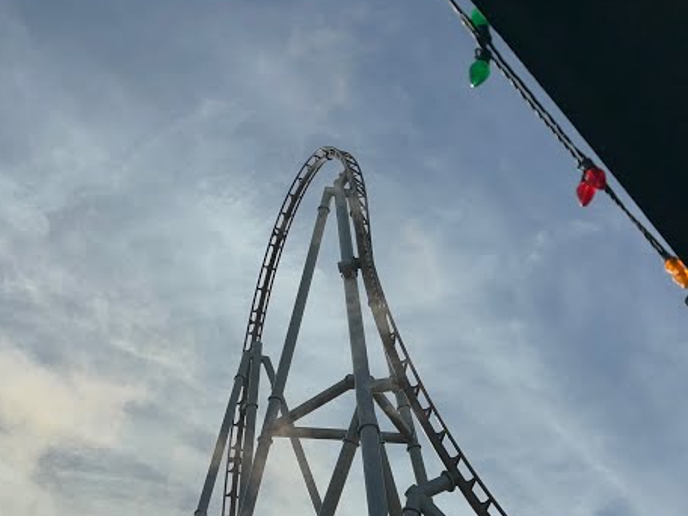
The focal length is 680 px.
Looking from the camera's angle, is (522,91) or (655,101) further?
(522,91)

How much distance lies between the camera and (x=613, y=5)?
2.25 m

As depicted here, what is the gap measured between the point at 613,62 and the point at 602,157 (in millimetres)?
352

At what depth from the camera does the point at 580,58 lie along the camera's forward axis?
240 cm

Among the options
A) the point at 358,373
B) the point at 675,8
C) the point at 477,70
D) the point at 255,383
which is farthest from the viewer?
the point at 255,383

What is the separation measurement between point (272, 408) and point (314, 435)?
30.9 inches

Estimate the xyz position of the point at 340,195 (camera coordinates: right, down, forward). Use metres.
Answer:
(-0.06, -1.12, 12.18)

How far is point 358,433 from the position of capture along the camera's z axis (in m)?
9.28

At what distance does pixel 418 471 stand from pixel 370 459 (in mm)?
2068

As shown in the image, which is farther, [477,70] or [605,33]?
[477,70]

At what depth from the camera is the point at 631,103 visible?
2351 millimetres

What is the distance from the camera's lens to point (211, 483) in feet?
35.3

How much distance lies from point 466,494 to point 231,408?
442cm

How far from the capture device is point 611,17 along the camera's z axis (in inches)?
89.5

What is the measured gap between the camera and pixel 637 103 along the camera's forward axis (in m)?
2.34

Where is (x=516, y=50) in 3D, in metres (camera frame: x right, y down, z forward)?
(0.66, -0.80, 2.58)

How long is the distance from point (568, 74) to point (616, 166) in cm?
39

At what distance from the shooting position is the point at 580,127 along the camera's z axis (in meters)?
2.52

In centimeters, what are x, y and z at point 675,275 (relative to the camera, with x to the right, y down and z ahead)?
(135, 7, 270)

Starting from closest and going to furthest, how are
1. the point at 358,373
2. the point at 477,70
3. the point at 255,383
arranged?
the point at 477,70
the point at 358,373
the point at 255,383

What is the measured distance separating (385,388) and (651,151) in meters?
8.09

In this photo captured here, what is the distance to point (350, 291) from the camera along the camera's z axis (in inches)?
414

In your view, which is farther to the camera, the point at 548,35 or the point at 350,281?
the point at 350,281
